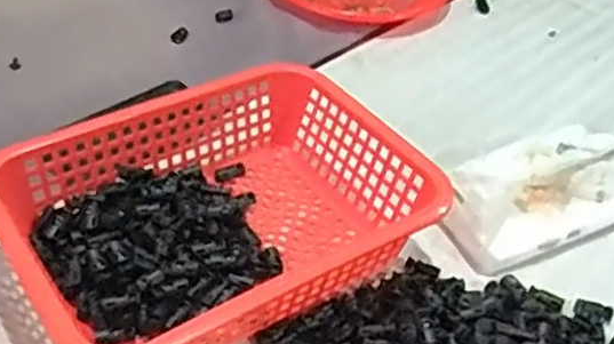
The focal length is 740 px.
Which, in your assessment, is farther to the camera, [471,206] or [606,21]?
[606,21]

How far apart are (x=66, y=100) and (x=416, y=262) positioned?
0.38 meters

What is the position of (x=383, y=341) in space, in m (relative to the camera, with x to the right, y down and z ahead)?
(0.052, 0.114, 0.501)

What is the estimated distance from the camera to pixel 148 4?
818 mm

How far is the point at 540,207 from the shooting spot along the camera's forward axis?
60.4 cm

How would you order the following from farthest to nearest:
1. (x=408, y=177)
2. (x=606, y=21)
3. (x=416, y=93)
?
1. (x=606, y=21)
2. (x=416, y=93)
3. (x=408, y=177)

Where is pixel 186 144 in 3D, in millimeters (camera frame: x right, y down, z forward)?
(-100, -23, 610)

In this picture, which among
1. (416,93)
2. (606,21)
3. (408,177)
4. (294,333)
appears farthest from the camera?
(606,21)

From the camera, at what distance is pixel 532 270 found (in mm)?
585

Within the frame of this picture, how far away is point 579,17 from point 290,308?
58.1cm

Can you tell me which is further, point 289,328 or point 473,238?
point 473,238

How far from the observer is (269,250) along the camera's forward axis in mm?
566

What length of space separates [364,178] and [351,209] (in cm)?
3.1

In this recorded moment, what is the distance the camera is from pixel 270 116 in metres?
0.65

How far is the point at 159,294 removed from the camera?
0.51 m

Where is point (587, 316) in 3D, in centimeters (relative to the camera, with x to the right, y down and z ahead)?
(20.6, 10.6, 55.4)

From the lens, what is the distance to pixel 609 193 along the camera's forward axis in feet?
2.10

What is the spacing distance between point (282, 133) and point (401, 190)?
0.435ft

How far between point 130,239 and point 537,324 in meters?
0.30

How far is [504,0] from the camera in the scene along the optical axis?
0.92 m

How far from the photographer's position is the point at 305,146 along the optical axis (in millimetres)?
649

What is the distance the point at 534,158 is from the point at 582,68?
0.28 meters

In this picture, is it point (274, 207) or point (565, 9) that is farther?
point (565, 9)
